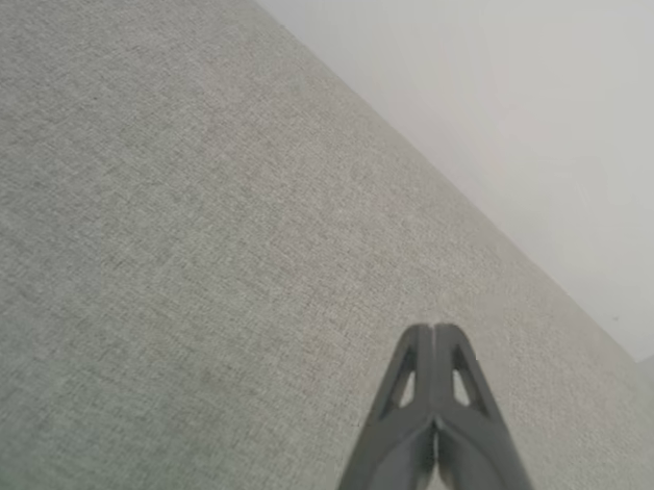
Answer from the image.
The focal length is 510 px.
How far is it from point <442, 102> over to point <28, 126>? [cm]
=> Approximately 46.4 centimetres.
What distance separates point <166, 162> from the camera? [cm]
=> It's about 23.8 centimetres away.
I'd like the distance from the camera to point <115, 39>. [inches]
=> Roughly 10.7 inches from the viewpoint.
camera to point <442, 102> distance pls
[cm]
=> Point <442, 102> sits about 58.7 centimetres away.
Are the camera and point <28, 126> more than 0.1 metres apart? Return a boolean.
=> True
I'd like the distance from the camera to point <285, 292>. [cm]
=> Around 22.8 centimetres.
